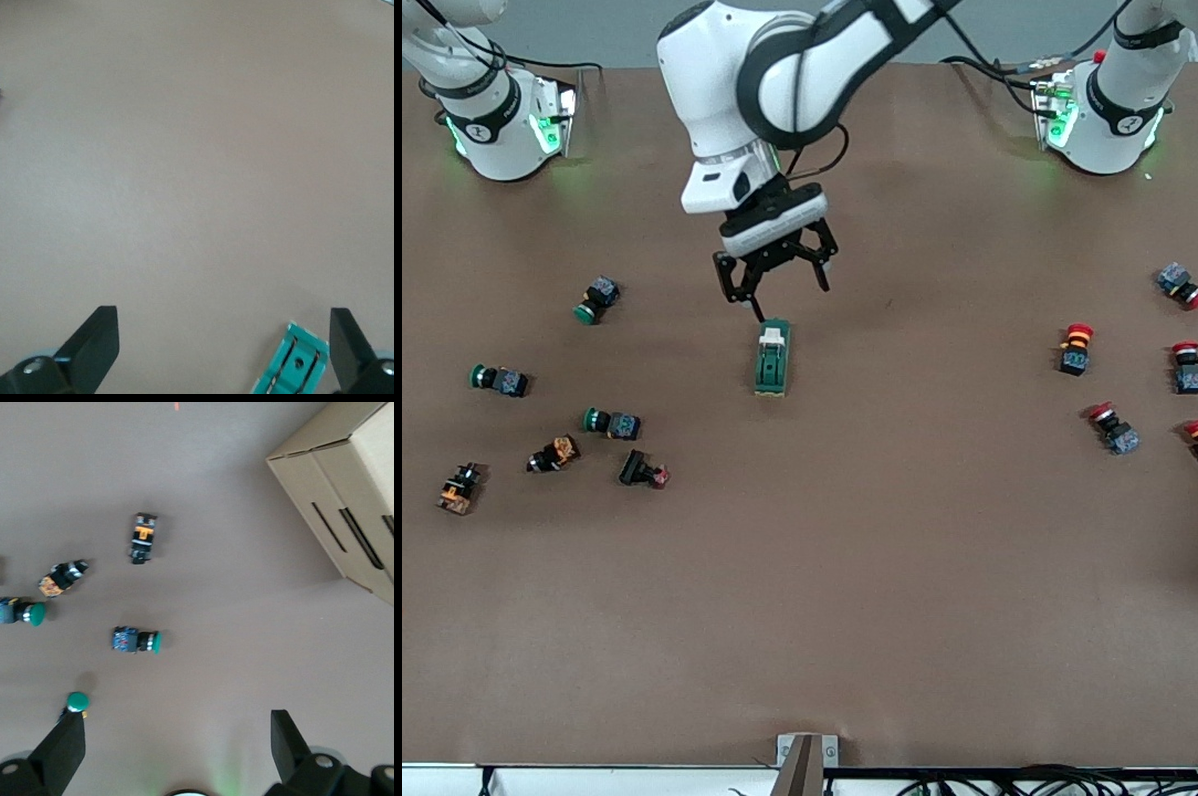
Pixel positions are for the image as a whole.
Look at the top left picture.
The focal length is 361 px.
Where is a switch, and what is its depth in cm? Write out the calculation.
Location: (291, 378)
Edges: (267, 366), (313, 392)
Size in the image = √((313 - 267)² + (392 - 366)²) = 53 px
Physical size ≈ 4.2 cm
Depth = focal length × physical size / size in the image = 361 × 4.2 / 53 = 28.6 cm
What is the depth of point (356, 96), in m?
0.47
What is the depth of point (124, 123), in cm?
47.3
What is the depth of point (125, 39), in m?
0.54
